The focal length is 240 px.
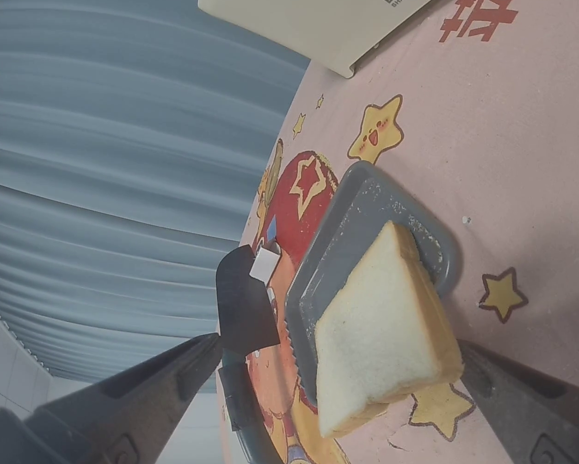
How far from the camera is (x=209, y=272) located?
54.63 inches

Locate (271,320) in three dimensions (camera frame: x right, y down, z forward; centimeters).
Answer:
(-2.3, 10.4, 27.8)

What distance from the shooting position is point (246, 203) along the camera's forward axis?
3.663 feet

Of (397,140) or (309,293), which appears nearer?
(397,140)

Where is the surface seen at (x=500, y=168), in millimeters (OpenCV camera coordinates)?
(84, -26, 72)

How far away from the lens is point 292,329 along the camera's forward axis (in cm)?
20.5

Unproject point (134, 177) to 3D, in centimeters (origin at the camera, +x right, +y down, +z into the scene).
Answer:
(-65.9, -22.0, 93.2)

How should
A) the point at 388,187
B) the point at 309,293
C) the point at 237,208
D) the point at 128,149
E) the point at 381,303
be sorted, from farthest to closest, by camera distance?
the point at 237,208 > the point at 128,149 > the point at 309,293 > the point at 388,187 > the point at 381,303

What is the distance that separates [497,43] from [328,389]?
0.20 m

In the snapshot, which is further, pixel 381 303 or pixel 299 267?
pixel 299 267

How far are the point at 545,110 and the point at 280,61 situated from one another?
87.9 centimetres

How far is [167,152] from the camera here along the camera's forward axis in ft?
3.03

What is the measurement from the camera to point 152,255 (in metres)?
1.22

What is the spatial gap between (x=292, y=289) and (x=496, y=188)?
0.589ft

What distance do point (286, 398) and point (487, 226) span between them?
247 mm

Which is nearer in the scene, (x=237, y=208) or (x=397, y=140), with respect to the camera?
(x=397, y=140)

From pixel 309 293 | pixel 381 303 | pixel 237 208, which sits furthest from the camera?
pixel 237 208

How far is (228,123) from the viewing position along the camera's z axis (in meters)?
0.86

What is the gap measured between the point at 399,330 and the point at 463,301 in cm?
3.3

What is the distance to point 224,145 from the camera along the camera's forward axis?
3.014 feet

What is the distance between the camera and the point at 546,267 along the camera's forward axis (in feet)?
0.17

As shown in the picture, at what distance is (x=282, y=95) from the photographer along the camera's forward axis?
818 mm

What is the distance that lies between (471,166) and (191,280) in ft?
5.02
